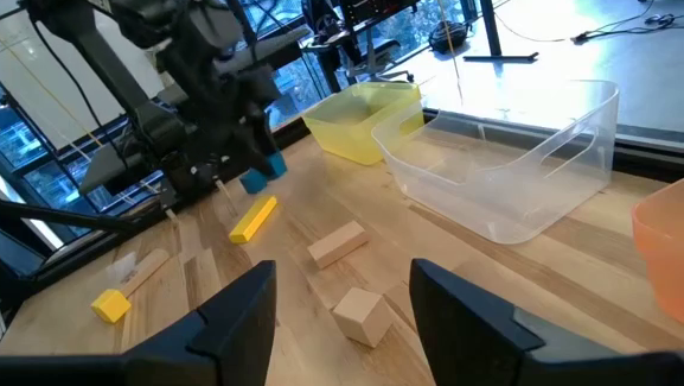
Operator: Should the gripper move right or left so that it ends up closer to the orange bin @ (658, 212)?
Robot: Right
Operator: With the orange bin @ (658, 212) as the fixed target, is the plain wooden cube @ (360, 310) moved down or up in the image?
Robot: Up
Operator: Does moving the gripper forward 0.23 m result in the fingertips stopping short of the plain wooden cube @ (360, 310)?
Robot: No
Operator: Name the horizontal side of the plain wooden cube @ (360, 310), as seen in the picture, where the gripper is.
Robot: Left
